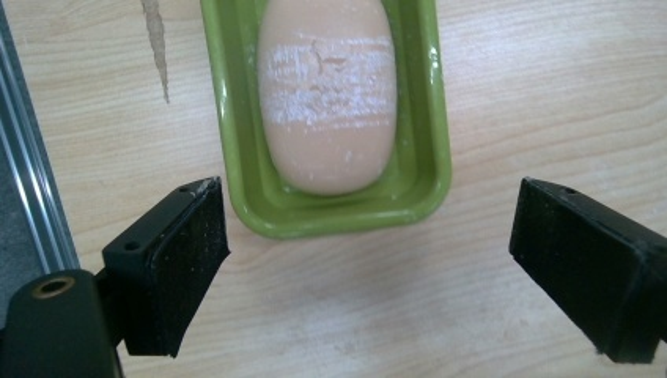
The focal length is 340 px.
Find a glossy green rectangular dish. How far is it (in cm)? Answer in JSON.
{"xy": [430, 169], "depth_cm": 14.4}
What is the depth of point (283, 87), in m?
0.137
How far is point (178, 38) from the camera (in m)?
0.173
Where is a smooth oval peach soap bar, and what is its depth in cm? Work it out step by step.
Location: (326, 95)
Edges: (260, 97), (397, 97)
Size in pixels = 397 - 260 = 137 px
Actual size ≈ 5.7 cm
Distance from the camera = focal length · actual size / size in pixels = 340 · 5.7 / 137 = 14.1 cm
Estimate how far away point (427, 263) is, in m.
0.179
